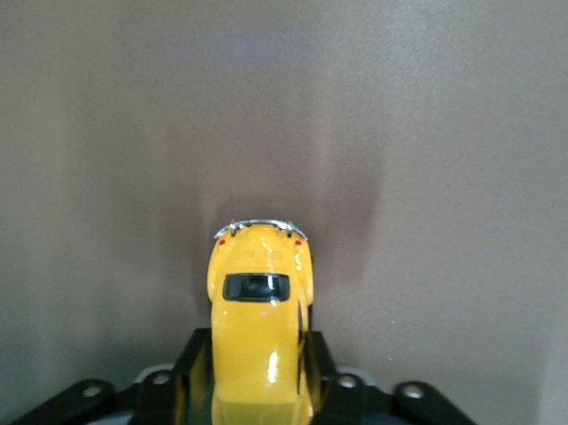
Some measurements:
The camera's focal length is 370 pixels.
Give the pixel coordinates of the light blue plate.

The camera can't see the light blue plate from here.

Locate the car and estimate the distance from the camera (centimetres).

(259, 340), 13.6 cm

